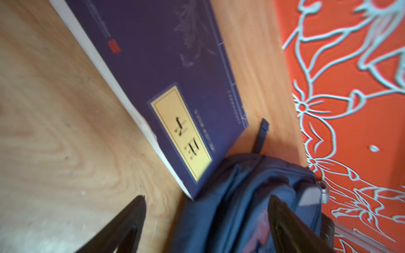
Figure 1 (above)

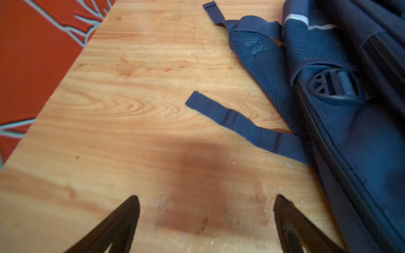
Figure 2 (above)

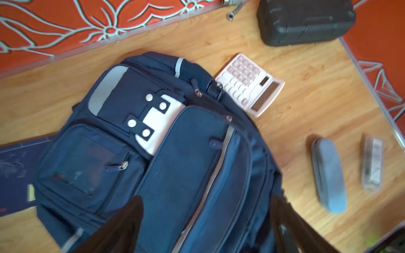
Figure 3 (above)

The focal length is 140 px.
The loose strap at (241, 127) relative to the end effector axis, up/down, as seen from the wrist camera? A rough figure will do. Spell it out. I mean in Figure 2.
up four millimetres
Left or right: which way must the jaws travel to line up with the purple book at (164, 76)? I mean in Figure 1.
left
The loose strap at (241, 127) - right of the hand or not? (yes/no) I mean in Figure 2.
yes
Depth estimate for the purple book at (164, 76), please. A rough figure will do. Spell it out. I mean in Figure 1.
one hundred twenty-five millimetres
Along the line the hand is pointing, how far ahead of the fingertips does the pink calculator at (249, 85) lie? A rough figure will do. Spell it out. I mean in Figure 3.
three hundred one millimetres
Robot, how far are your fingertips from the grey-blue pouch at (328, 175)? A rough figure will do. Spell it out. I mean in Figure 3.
three hundred eighty-two millimetres
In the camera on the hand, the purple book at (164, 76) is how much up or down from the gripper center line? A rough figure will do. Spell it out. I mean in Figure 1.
up sixty-five millimetres
